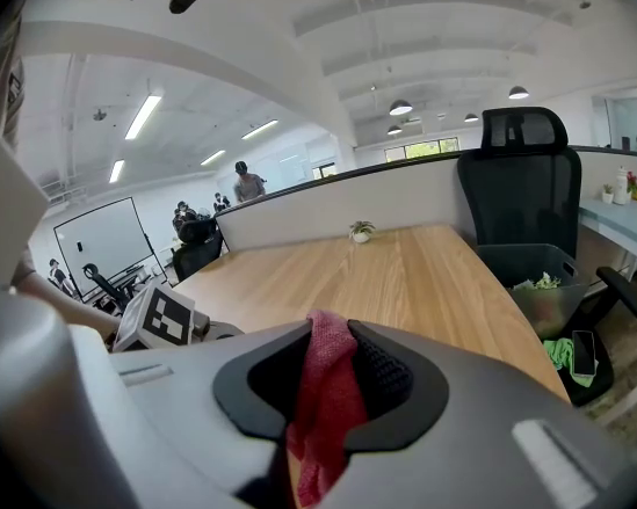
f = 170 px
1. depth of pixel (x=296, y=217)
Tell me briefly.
Around 808 millimetres.
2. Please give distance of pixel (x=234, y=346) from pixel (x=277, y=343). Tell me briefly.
Approximately 19 millimetres.
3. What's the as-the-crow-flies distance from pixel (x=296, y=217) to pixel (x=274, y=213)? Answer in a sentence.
That's roughly 123 millimetres.
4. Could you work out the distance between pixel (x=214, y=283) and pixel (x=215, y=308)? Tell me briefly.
Looks like 225 millimetres.
